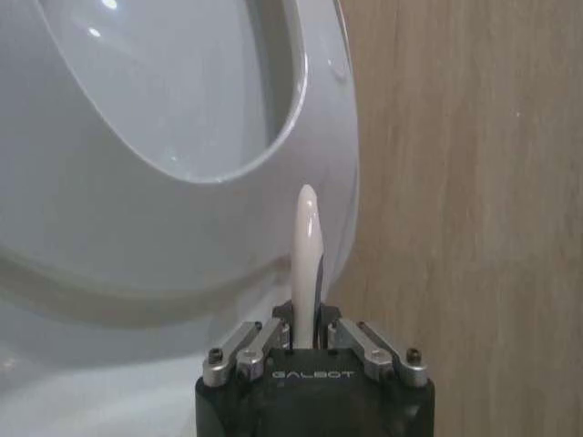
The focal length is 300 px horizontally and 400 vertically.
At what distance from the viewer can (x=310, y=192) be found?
0.696ft

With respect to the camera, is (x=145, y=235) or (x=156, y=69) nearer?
(x=145, y=235)

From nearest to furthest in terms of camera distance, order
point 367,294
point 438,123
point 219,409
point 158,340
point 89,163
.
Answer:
1. point 219,409
2. point 89,163
3. point 158,340
4. point 438,123
5. point 367,294

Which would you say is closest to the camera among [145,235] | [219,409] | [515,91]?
[219,409]

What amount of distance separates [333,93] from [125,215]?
20.8cm

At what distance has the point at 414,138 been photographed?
0.617 meters

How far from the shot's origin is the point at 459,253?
21.13 inches

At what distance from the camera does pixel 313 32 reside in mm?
302

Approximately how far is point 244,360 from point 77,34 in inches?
9.45

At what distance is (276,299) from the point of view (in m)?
0.283

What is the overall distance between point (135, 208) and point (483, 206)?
1.778 ft

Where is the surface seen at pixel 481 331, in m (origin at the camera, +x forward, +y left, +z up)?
(0.502, -0.318, -0.141)

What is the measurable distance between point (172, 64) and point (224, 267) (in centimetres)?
15.9

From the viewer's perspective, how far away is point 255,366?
0.118 m

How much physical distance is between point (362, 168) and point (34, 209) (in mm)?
629

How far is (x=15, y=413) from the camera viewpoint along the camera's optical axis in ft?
0.546

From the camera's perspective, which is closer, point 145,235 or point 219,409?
point 219,409

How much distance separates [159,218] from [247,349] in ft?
0.330

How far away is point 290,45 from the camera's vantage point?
29.5cm

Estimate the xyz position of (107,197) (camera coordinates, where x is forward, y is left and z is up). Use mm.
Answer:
(171, 108, 11)

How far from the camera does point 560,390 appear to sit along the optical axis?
42.7 centimetres

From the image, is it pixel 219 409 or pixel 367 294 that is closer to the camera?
pixel 219 409

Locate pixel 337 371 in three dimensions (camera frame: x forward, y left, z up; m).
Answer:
(0.123, -0.018, -0.047)
